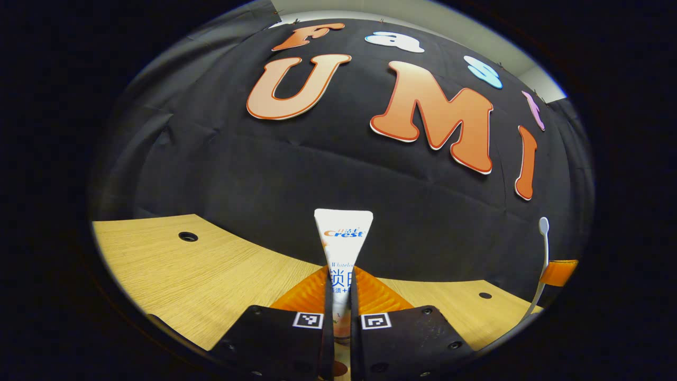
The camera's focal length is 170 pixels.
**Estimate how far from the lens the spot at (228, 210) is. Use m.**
0.458

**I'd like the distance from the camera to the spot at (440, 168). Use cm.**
38.8

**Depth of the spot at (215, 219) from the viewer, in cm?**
46.7

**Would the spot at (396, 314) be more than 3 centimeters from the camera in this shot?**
yes

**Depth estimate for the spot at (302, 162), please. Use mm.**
422

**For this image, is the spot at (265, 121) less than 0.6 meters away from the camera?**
yes

